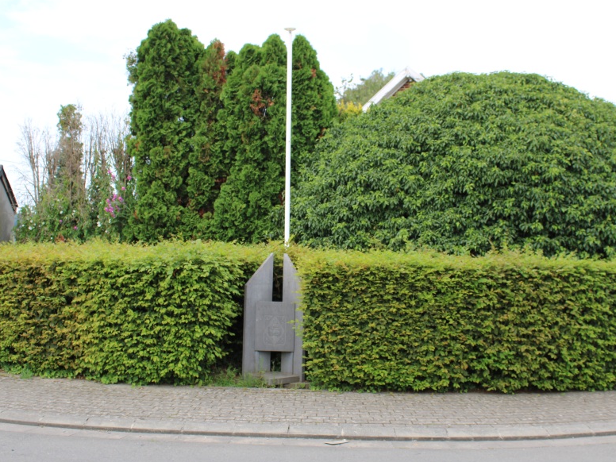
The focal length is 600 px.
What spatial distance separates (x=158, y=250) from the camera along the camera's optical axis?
868 cm

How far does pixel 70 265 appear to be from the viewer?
8.84 m

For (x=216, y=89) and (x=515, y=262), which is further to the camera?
(x=216, y=89)

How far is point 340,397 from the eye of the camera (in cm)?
779

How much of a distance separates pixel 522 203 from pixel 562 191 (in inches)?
28.9

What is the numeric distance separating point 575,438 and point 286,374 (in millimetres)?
4024

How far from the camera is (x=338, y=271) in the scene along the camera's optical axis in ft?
26.5

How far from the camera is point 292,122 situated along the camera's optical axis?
14.9 metres

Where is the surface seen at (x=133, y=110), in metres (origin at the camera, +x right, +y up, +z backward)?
(-4.46, 3.08, -15.60)

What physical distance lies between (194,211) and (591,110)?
9462 millimetres

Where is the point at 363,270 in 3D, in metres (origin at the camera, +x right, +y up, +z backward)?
(0.75, -0.53, -8.05)

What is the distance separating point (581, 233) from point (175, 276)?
22.2 feet

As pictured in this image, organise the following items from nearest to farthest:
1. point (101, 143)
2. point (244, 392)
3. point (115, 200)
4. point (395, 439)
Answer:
point (395, 439), point (244, 392), point (115, 200), point (101, 143)

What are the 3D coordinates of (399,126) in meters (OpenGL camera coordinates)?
(1.86, 2.11, -12.08)

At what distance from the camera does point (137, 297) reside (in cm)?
849

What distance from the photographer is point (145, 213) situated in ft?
50.0

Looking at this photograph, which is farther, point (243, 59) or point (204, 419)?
point (243, 59)

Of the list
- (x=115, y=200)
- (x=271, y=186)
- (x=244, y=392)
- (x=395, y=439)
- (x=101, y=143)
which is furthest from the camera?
(x=101, y=143)

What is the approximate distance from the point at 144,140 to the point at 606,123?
1072 cm

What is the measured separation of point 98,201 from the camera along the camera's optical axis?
20.6 meters

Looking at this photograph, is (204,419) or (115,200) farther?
(115,200)

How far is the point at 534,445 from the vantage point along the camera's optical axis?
6129mm

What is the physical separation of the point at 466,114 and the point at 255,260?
17.4 feet
